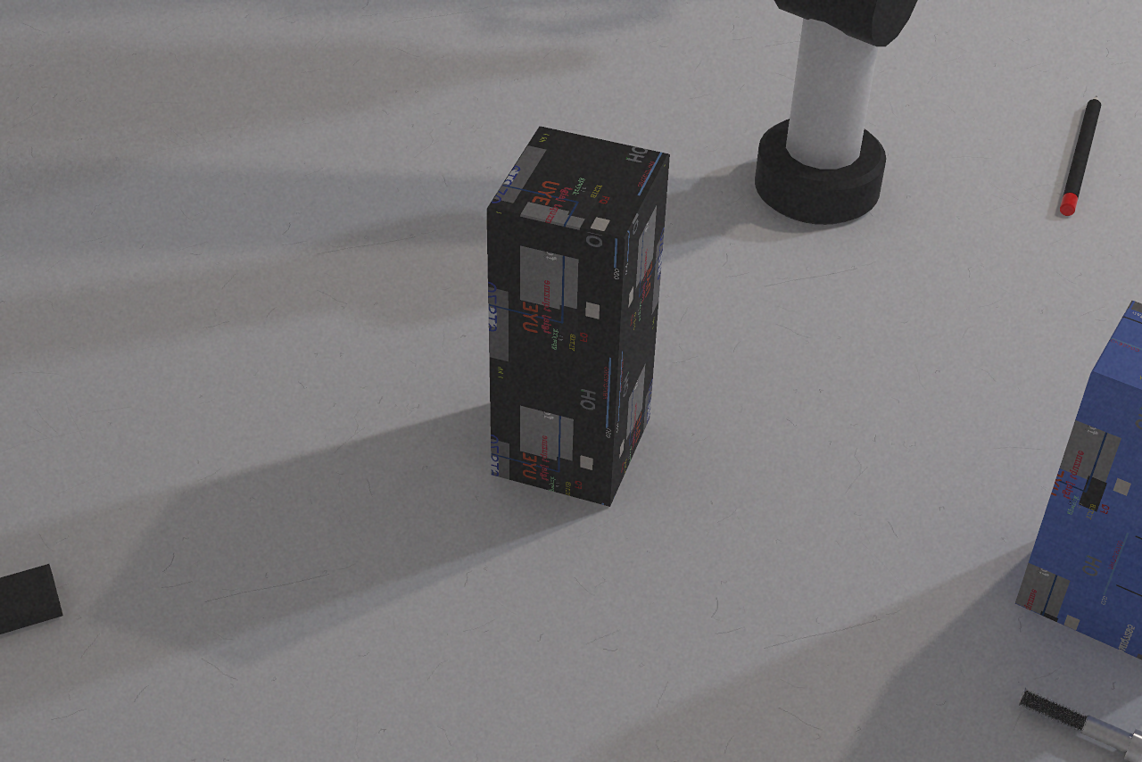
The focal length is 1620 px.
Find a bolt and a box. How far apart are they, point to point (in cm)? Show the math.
Bolt: pixel (1088, 725), depth ≈ 77.3 cm
Box: pixel (574, 310), depth ≈ 79.8 cm
Offset across the image ≈ 31.6 cm
Depth offset = 79.8 - 77.3 = 2.5 cm
Total distance = √(offset across the image² + depth offset²) = √(31.6² + 2.5²) = 31.7 cm
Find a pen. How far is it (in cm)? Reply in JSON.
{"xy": [1080, 158], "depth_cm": 111.8}
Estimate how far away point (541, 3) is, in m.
1.27
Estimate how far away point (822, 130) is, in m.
1.04
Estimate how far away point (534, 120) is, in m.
1.16
